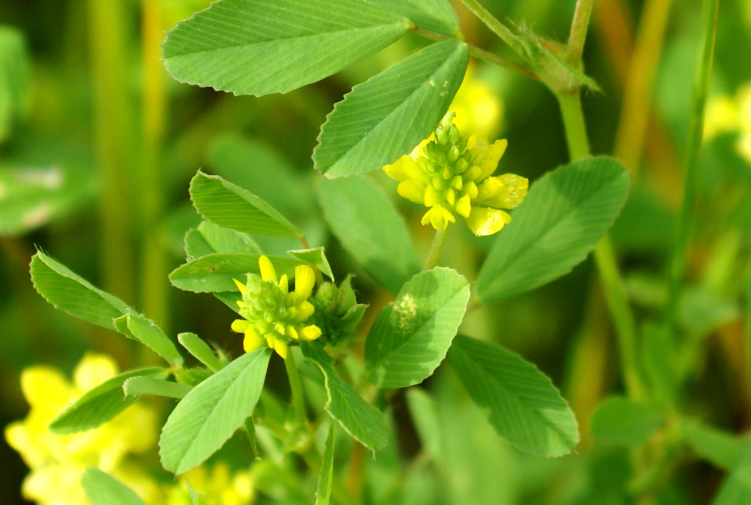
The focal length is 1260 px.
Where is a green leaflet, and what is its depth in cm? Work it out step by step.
Pixel: (391, 111)
Edges: (319, 170), (467, 49)
Span in the image = sqrt((467 - 319)^2 + (170 - 49)^2) = 191 px
True span ≈ 1.8 cm
Distance from the camera = focal length * true span / span in the image = 1260 * 1.8 / 191 = 11.9 cm
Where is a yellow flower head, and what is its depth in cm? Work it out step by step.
Pixel: (458, 180)
Edges: (402, 156), (518, 204)
Span in the image = sqrt((518 - 402)^2 + (204 - 156)^2) = 126 px
True span ≈ 1.2 cm
Distance from the camera = focal length * true span / span in the image = 1260 * 1.2 / 126 = 12.0 cm
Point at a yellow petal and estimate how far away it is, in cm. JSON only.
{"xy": [486, 221], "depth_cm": 11.5}
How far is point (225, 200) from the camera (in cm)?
11.5
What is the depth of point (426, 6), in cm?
12.3
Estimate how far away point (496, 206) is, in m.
0.117
